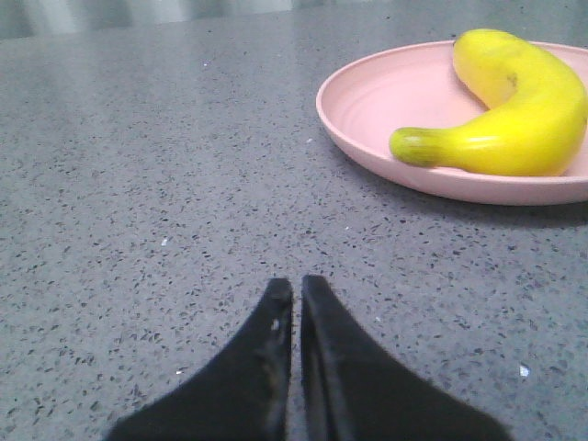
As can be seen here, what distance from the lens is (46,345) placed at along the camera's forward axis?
0.17m

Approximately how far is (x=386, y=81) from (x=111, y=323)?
25.3 cm

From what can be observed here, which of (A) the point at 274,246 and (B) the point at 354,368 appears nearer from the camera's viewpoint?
(B) the point at 354,368

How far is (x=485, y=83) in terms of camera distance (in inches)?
11.00

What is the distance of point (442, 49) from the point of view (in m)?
0.35

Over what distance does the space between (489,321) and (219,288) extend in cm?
10.6

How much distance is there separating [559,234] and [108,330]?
19.5cm

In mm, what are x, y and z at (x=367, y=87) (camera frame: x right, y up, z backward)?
(53, 83, -329)

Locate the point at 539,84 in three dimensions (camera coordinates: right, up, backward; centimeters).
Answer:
(12.1, 5.8, -22.6)

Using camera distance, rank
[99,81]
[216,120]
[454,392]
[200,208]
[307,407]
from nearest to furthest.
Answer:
[307,407] → [454,392] → [200,208] → [216,120] → [99,81]

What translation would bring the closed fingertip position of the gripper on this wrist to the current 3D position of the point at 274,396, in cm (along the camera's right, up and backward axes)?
(-0.2, 0.7, 5.5)

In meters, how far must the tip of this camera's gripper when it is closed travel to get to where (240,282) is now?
0.08

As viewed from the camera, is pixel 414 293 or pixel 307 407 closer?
pixel 307 407

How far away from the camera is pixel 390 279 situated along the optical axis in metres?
0.19

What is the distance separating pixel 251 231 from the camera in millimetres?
221

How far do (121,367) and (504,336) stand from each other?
13.6cm

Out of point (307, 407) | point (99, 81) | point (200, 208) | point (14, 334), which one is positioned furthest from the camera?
point (99, 81)

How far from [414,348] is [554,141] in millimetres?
110

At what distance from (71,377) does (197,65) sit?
1.154 ft

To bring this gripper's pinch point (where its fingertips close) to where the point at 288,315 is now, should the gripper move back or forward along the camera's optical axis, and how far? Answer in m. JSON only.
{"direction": "back", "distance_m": 0.024}

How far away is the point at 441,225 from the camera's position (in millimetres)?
215

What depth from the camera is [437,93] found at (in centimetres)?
33.4

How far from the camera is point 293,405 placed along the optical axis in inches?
5.82

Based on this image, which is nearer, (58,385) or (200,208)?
(58,385)

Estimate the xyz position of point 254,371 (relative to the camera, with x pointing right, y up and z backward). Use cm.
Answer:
(-0.6, -2.6, -6.9)

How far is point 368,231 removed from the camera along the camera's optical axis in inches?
8.48

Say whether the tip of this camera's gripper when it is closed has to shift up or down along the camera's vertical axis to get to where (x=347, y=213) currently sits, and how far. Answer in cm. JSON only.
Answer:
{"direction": "up", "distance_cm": 2.7}
